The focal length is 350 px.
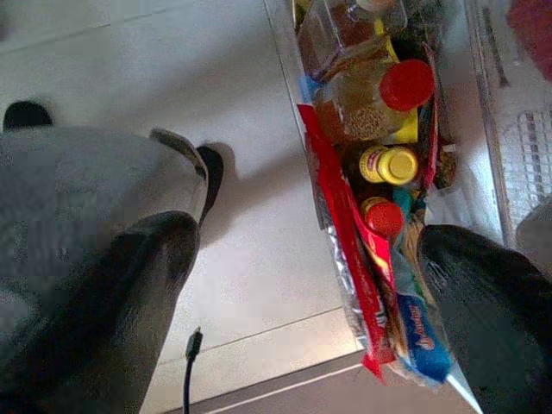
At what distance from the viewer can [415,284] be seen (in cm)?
30.0

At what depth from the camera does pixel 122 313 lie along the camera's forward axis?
6.0 centimetres

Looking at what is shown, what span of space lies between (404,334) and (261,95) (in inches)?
17.26

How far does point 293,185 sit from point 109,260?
0.576m

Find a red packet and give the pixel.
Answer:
(344, 233)

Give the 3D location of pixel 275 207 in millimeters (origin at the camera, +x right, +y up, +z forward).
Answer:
(-2, -5, 645)

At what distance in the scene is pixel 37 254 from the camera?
79 millimetres

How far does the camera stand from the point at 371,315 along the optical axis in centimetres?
30.8

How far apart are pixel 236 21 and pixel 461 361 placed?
0.596 meters

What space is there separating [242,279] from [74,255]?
0.608 metres

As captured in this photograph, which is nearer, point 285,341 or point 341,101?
point 341,101

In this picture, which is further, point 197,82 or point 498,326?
point 197,82

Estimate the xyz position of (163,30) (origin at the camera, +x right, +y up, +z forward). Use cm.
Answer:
(-18.0, 27.7, 55.6)

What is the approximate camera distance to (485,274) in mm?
71

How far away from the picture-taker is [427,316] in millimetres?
297

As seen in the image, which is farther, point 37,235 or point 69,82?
point 69,82

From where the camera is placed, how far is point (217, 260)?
66.0 cm

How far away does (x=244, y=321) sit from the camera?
694mm
